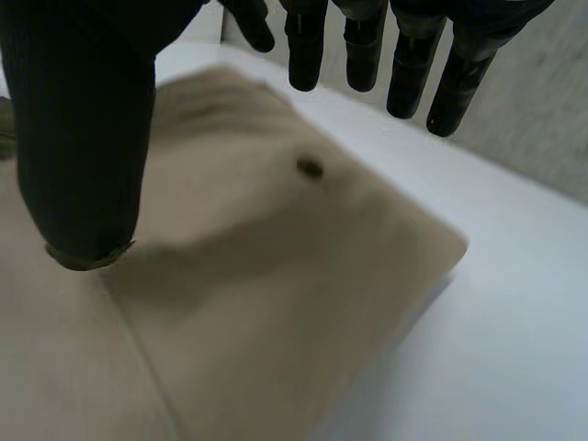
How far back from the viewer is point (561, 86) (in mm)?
477

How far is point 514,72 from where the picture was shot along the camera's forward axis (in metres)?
0.51

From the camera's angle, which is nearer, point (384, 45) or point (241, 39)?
point (384, 45)

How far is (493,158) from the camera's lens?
558 mm

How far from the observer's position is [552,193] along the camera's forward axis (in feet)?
1.67

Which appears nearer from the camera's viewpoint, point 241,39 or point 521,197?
point 521,197

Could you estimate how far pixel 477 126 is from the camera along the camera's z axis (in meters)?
0.56

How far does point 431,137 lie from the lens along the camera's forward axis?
0.60 metres

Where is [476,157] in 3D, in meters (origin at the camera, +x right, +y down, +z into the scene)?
(0.292, -0.094, 0.567)

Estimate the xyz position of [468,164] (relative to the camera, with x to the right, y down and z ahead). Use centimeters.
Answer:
(26.0, -7.7, 52.8)

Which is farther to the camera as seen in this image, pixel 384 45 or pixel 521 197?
pixel 384 45

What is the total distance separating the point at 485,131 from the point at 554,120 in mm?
88

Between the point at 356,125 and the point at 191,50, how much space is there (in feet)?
1.49

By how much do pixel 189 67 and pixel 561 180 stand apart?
657 mm

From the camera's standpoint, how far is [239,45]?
85.6 centimetres

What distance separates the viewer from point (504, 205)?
0.43 metres

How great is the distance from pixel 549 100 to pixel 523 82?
0.04 m
